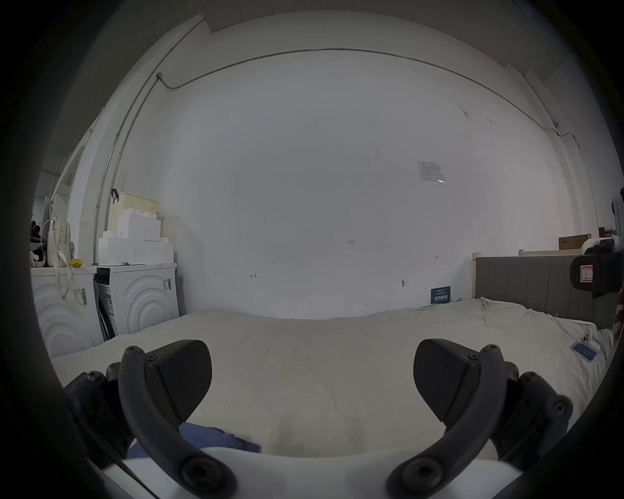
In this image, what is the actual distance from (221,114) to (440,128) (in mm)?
1972

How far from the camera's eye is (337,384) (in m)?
0.427

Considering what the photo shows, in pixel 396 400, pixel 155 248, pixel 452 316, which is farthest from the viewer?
pixel 155 248

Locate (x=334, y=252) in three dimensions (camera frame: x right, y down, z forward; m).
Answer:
(0.139, 0.013, 1.146)

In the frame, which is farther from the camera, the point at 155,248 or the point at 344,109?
the point at 344,109

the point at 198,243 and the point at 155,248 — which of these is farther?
the point at 198,243

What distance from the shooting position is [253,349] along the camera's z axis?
639 millimetres

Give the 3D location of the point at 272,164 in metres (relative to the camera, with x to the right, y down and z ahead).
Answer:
(-0.280, -0.602, 1.194)

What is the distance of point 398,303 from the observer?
110.3 centimetres

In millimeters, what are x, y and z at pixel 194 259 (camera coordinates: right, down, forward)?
(-890, 68, 1213)

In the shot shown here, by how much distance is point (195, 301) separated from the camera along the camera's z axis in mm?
1199

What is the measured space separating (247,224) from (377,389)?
115.5 cm

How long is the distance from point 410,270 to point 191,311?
1642 mm

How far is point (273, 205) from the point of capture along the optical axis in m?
1.182

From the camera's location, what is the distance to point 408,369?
0.447 m

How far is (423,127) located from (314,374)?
180.1 centimetres

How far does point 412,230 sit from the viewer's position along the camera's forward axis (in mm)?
1120

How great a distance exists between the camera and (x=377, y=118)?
1.158m

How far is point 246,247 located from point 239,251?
0.057 meters

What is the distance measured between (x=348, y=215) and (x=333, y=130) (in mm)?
673

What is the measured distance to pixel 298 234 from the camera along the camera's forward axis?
1165 mm

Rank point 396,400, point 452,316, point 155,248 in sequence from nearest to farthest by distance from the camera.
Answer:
point 396,400 → point 452,316 → point 155,248
